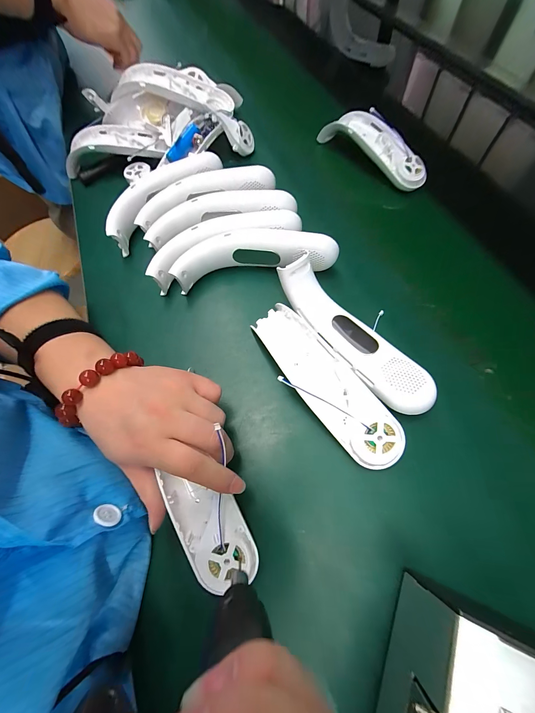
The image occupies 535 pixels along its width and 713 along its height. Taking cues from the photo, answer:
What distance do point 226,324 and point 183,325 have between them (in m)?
0.053

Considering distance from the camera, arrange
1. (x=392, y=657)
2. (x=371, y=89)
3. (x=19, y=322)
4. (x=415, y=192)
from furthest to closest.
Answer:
(x=371, y=89) > (x=415, y=192) > (x=19, y=322) > (x=392, y=657)

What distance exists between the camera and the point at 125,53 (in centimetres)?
45.2

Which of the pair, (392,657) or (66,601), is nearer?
(66,601)

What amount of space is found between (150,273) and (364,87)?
74.0 centimetres

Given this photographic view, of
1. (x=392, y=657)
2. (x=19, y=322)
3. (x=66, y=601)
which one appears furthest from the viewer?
(x=19, y=322)

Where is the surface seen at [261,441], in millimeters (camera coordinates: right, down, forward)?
(-6, 87, 273)

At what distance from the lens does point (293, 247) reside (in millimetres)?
314

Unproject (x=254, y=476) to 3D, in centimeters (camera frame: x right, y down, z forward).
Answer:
(-1.3, 11.7, 26.2)

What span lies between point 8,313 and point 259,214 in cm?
27.8

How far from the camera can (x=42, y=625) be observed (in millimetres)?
151

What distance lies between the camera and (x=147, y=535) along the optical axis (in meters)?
0.235

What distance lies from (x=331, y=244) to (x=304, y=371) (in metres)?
0.154

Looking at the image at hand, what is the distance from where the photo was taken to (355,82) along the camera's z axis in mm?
642

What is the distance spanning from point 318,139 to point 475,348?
0.433 metres

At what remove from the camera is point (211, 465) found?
0.199 meters

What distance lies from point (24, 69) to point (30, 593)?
2.446 feet

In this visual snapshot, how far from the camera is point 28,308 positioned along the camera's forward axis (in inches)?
10.17

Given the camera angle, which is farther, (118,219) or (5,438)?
(118,219)

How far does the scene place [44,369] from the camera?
0.233 metres

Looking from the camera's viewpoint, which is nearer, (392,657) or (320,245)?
(392,657)

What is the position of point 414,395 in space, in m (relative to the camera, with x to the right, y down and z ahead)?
(0.135, 0.036, 0.247)

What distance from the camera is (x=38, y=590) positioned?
159 mm
